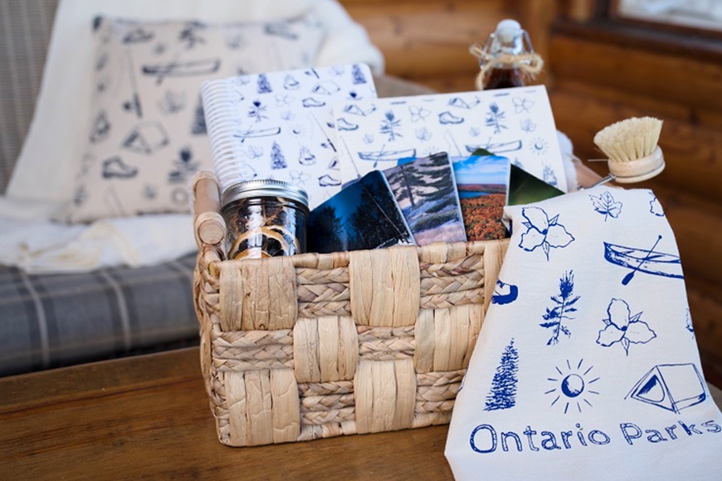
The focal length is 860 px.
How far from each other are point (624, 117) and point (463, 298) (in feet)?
4.90

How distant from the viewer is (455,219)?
2.53 feet

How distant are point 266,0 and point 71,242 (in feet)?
2.13

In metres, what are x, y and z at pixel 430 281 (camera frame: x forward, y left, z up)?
(0.70, -0.06, -0.03)

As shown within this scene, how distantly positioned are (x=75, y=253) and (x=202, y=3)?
24.4 inches

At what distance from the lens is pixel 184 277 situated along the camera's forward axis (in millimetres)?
1382

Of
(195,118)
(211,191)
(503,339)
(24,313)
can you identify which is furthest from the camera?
(195,118)

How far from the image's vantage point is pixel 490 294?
0.72 meters

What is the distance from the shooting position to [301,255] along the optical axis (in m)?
0.68

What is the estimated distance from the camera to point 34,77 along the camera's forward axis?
1.69 m

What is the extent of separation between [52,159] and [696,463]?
1370mm

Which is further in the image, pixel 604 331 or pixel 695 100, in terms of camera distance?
pixel 695 100

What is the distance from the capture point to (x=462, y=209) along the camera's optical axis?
2.59ft

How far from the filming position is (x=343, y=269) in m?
0.69

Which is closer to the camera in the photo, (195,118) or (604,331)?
(604,331)

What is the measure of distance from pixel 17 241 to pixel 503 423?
1.05m

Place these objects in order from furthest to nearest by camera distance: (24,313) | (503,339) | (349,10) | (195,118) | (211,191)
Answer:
(349,10), (195,118), (24,313), (211,191), (503,339)

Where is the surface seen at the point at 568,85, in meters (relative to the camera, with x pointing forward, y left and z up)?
(2.36, -0.58, 0.43)

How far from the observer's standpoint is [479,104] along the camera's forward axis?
2.95ft

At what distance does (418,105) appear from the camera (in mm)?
896

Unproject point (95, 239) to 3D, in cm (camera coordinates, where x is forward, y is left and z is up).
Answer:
(145, 44, 0)

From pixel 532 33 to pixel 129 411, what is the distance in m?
1.92

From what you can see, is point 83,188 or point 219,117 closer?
point 219,117
